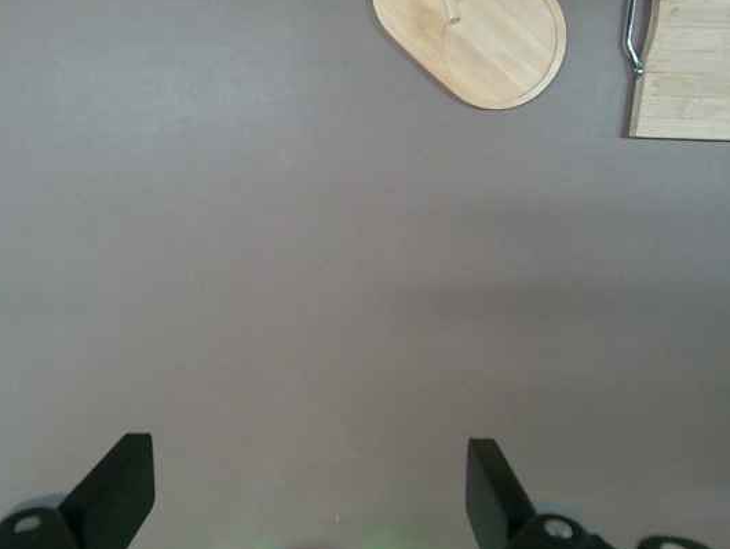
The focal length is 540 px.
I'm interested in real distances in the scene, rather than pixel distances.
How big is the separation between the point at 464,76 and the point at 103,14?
0.389 meters

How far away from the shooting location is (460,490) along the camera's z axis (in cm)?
69.0

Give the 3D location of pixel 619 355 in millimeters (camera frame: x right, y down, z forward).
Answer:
(303, 96, 649)

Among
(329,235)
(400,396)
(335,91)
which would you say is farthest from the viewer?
(400,396)

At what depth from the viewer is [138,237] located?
0.605 meters

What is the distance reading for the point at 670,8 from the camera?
543 millimetres

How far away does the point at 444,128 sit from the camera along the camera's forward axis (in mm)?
583

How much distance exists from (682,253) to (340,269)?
39.1cm

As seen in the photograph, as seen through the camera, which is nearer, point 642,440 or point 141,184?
point 141,184

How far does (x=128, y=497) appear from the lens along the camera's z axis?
5.27 inches

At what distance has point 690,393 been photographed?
2.171 feet

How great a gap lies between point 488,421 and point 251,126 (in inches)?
17.70

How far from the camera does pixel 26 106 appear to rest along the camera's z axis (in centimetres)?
56.8

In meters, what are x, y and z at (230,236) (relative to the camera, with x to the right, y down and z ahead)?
(-0.155, -0.044, 0.607)

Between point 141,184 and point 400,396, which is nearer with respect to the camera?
point 141,184

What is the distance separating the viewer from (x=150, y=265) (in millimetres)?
613

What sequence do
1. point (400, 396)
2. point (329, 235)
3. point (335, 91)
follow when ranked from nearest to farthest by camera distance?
point (335, 91)
point (329, 235)
point (400, 396)

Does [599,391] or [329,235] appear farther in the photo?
[599,391]

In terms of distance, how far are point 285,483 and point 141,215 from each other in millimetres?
378

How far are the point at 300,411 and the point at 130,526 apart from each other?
535 millimetres

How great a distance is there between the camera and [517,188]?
600mm

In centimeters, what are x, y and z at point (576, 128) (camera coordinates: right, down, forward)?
(23.0, -15.9, 58.6)

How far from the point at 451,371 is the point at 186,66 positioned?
1.507 feet
